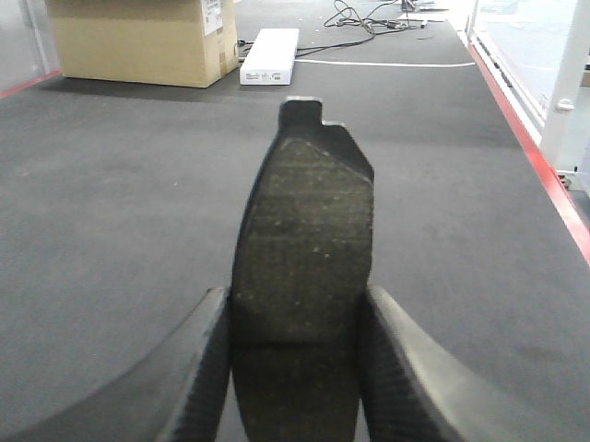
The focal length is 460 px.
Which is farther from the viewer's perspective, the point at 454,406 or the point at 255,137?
the point at 255,137

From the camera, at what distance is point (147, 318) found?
50.3cm

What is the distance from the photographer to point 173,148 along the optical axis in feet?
2.947

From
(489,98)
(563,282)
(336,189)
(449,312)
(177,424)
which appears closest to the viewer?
(177,424)

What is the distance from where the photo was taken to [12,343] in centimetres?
47.6

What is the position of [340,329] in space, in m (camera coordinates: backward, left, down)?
(-0.124, -0.013, 0.034)

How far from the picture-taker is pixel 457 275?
55.5cm

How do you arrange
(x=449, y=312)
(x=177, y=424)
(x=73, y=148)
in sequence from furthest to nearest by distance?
(x=73, y=148) > (x=449, y=312) > (x=177, y=424)

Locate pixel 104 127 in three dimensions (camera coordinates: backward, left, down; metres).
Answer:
(-0.999, 0.414, -0.172)

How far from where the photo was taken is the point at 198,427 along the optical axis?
0.081 metres

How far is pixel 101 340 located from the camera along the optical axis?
0.477 meters

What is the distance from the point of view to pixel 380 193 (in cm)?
73.2

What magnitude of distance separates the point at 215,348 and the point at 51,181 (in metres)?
0.791

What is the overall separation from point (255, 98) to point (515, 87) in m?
0.655

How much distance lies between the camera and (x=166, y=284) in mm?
548

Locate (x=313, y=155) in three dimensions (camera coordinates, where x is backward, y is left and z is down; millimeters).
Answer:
(-119, -5, -13)

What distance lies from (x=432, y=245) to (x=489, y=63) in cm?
105.1

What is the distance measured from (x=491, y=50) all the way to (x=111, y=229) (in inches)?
53.27

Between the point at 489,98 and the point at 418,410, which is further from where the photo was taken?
the point at 489,98

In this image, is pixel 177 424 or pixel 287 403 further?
pixel 287 403

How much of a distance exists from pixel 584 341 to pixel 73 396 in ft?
1.642

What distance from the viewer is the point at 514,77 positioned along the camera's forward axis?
3.892 ft

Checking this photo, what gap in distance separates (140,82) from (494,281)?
1085 mm
